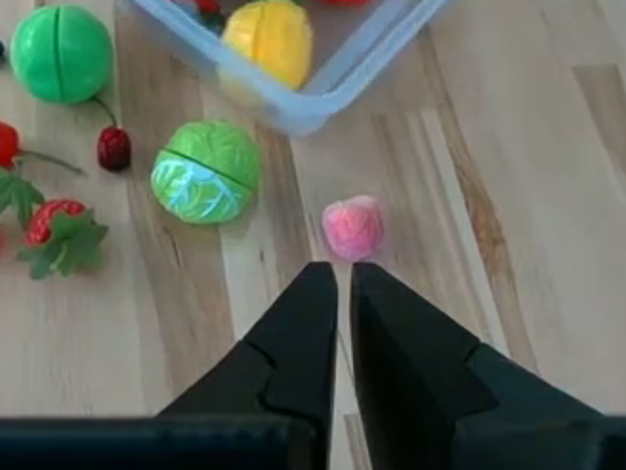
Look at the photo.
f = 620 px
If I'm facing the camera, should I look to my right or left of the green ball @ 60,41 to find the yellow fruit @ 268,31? left
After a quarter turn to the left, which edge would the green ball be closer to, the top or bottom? bottom
